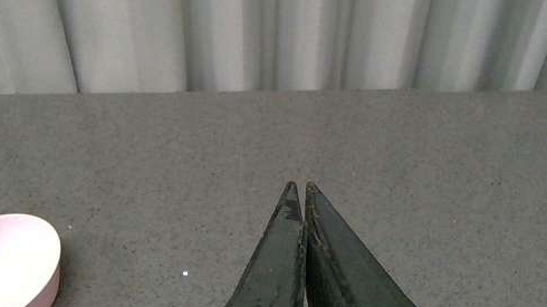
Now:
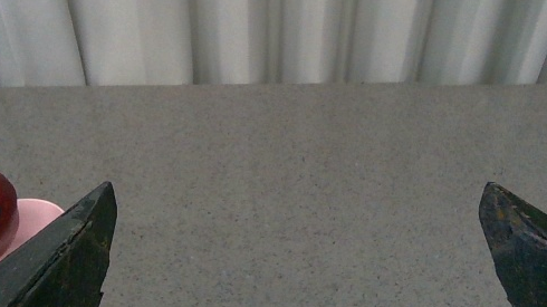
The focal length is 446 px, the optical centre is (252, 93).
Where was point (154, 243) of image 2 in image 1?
[146, 259]
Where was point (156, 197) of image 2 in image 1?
[149, 209]
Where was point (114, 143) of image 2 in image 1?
[106, 153]
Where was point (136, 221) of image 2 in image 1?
[128, 235]
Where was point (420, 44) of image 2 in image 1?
[416, 49]
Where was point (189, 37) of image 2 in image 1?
[182, 43]
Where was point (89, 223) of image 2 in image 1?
on the gripper
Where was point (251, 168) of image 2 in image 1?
[246, 178]
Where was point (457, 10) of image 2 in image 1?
[454, 16]
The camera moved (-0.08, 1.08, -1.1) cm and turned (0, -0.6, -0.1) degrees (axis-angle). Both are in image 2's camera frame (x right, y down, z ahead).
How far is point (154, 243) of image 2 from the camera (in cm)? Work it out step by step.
In image 1: (146, 259)
Lens distortion: small
With the camera's turn undone = (146, 259) rotated by (0, 0.6, 0.1) degrees = (151, 258)
Shift in y = 258 - 243 = 15 px
Pixels from centre = 258 - 93 = 165 px
Depth = (focal length * move down - pixels from centre * move ahead) / shift = (446 * 1.08 - 165 * (-1.1)) / 15 = (481.68 - (-181.5)) / 15 = 663.18 / 15 = 44.2 cm
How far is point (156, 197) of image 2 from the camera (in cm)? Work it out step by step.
In image 1: (149, 209)
Lens distortion: small
With the camera's turn undone = (149, 209) rotated by (0, 0.6, 0.1) degrees = (154, 209)
Shift in y = 209 - 197 = 12 px
Pixels from centre = 209 - 93 = 116 px
Depth = (focal length * move down - pixels from centre * move ahead) / shift = (446 * 1.08 - 116 * (-1.1)) / 12 = (481.68 - (-127.6)) / 12 = 609.28 / 12 = 50.8 cm
